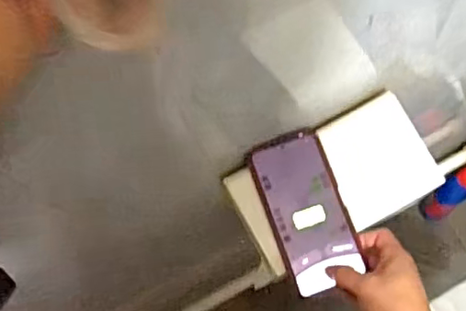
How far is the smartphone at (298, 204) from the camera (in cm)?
58.5
